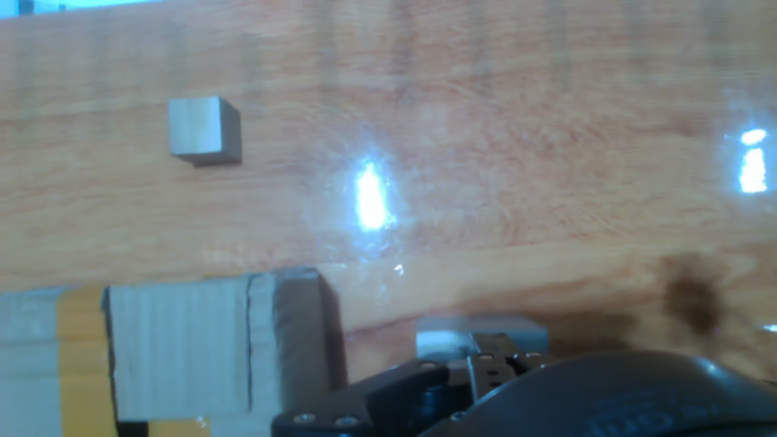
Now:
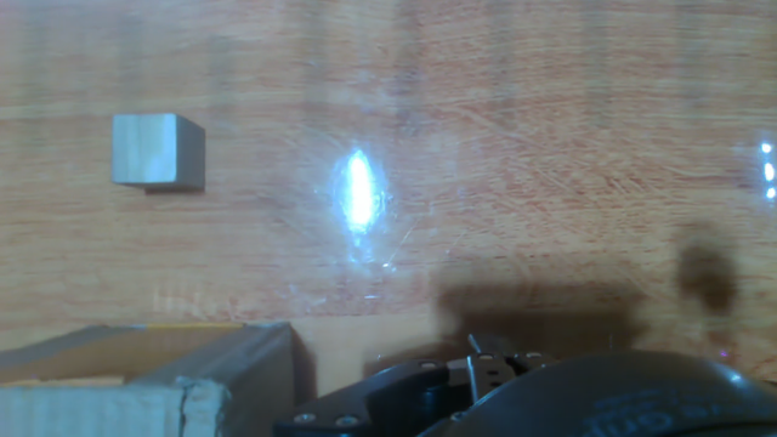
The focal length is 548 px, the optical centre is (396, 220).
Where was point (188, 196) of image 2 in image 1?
[229, 167]
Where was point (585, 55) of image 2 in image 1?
[549, 33]
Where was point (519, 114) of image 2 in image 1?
[496, 85]
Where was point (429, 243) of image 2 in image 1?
[427, 195]
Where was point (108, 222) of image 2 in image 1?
[165, 192]
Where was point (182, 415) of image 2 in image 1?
[248, 299]
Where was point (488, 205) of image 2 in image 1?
[474, 161]
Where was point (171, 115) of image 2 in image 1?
[215, 98]
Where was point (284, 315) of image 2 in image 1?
[312, 262]
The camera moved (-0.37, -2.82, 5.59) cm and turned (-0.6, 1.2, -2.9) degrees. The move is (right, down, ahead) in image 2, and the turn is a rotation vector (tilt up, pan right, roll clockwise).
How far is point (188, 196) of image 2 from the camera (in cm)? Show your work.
In image 1: (229, 167)
Lens distortion: small
With the camera's turn undone = (229, 167) rotated by (0.6, -1.2, 2.9) degrees = (219, 152)
Disparity in y = 152 − 196 = -44 px
Pixels from centre = 152 − 220 = -68 px
Depth = (focal length × move down − pixels from centre × move ahead) ÷ disparity = (548 × (-2.82) − (-68) × 5.59) ÷ (-44) = (-1545.36 − (-380.12)) ÷ (-44) = -1165.24 ÷ (-44) = 26.5 cm
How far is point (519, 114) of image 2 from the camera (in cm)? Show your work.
In image 1: (496, 85)
Lens distortion: small
With the camera's turn undone = (496, 85) rotated by (0.6, -1.2, 2.9) degrees = (491, 84)
Disparity in y = 84 − 114 = -30 px
Pixels from centre = 84 − 220 = -136 px
Depth = (focal length × move down − pixels from centre × move ahead) ÷ disparity = (548 × (-2.82) − (-136) × 5.59) ÷ (-30) = (-1545.36 − (-760.24)) ÷ (-30) = -785.12 ÷ (-30) = 26.2 cm
